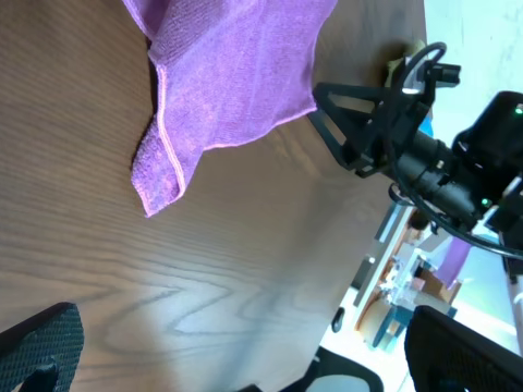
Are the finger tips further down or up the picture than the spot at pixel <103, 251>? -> Down.
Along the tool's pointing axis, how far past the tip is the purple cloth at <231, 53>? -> Approx. 23.0 cm.
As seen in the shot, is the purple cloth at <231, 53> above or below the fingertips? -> Above.
